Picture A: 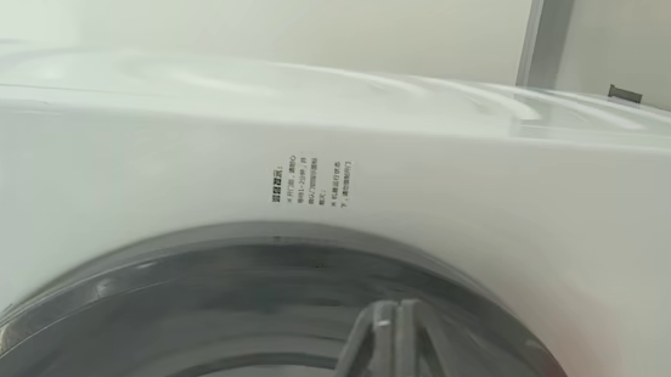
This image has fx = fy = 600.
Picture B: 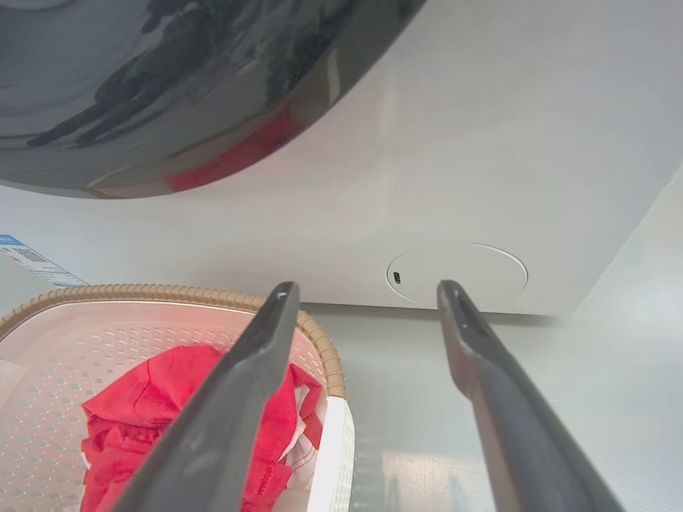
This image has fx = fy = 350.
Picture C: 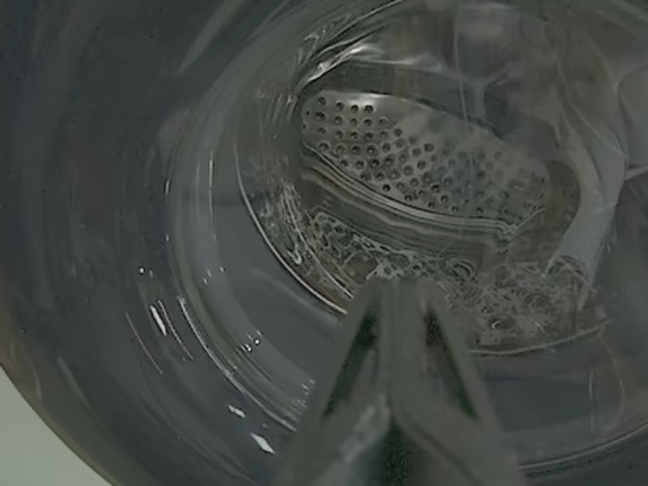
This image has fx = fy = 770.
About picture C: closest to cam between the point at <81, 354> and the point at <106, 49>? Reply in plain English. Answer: It looks like the point at <106, 49> is nearer.
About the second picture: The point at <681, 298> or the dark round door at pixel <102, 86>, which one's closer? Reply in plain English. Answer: Looks like the dark round door at pixel <102, 86>.
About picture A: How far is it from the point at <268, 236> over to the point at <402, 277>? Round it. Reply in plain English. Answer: Close to 8 cm.
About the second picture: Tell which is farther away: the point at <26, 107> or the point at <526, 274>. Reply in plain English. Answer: The more distant is the point at <526, 274>.
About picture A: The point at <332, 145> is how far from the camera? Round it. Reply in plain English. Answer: That's 37 cm.
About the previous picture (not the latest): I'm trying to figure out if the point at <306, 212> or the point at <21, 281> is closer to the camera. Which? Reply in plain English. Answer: The point at <306, 212> is nearer.
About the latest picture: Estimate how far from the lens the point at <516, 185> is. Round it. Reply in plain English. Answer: Around 37 cm.
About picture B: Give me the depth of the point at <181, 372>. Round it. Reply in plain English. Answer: Maybe 27 cm.
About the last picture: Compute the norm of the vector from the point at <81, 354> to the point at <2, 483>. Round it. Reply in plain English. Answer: ~17 cm
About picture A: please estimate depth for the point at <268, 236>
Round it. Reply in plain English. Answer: Around 36 cm.
